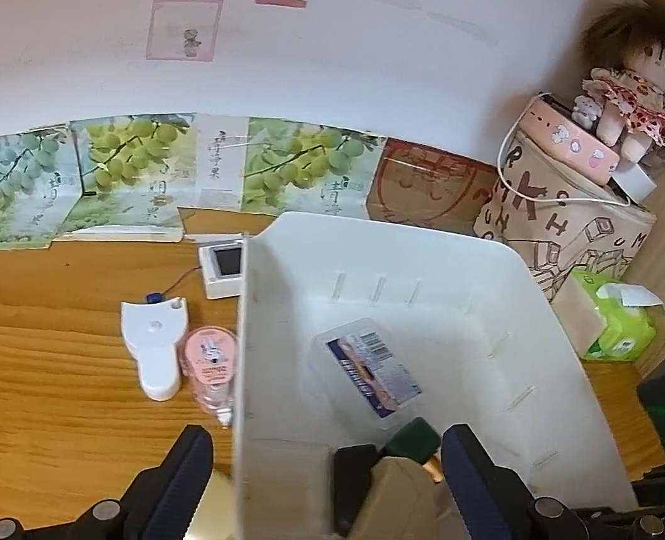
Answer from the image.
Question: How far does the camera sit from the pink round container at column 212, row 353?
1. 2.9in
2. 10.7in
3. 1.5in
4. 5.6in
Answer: 2. 10.7in

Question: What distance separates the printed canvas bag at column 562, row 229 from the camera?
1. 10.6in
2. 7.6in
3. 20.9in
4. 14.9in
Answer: 4. 14.9in

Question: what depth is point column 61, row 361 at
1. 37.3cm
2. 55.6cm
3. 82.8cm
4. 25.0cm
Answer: 4. 25.0cm

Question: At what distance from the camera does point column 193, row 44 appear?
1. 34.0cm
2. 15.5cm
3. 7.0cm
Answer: 1. 34.0cm

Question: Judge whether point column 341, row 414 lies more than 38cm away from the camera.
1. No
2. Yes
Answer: 1. No

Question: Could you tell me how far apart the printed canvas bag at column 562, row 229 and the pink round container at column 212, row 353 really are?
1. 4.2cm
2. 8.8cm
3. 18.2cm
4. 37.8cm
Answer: 4. 37.8cm

